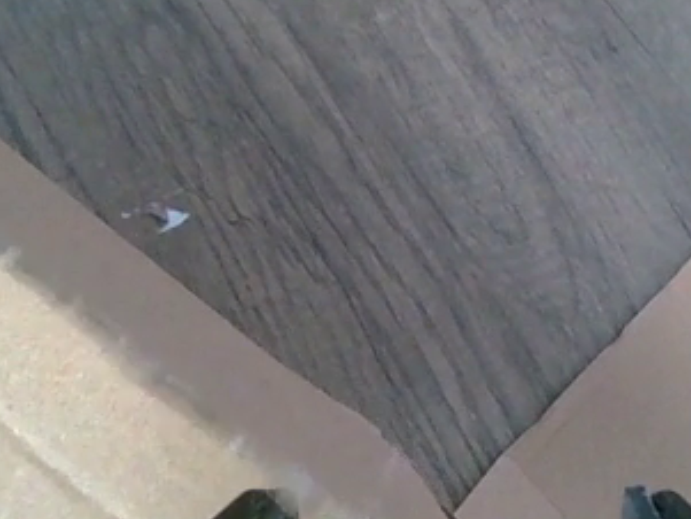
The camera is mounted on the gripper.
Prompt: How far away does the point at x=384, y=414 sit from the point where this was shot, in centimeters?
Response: about 31.9 cm

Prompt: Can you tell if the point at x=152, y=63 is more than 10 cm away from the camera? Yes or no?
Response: yes

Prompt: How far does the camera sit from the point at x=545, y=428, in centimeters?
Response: about 32.1 cm

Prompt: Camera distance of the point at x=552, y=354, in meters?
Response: about 0.333 m

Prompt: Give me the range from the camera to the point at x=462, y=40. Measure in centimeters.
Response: about 37.9 cm

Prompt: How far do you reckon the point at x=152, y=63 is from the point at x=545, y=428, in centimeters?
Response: about 20.5 cm

